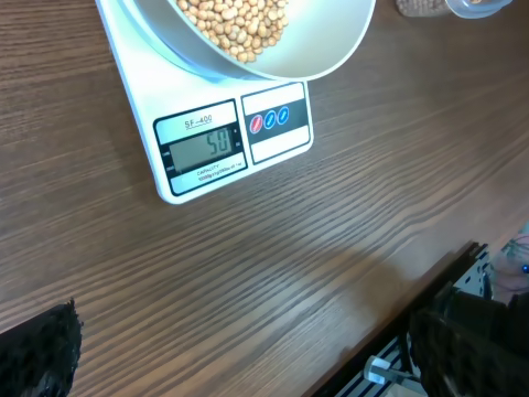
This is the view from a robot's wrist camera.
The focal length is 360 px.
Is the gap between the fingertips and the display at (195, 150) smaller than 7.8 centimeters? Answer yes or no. no
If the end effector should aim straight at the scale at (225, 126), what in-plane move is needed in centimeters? left: 2.1 centimeters, up: 0.4 centimeters
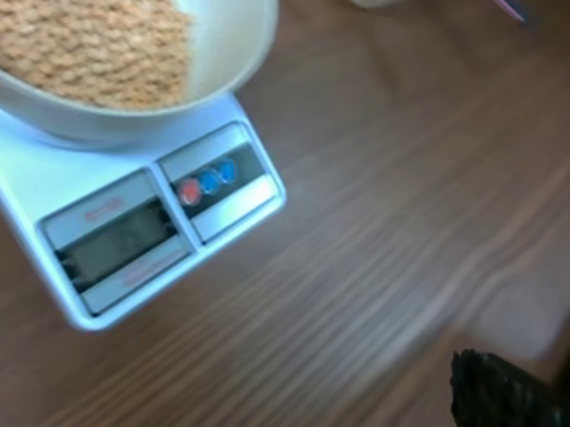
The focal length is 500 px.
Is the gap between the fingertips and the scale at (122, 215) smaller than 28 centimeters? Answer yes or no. yes
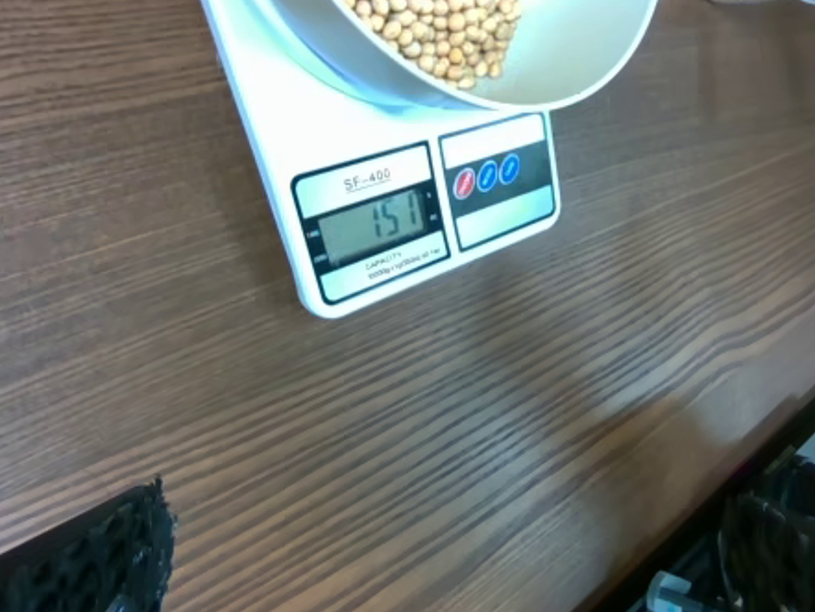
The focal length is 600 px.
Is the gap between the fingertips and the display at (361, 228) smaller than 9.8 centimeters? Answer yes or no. no
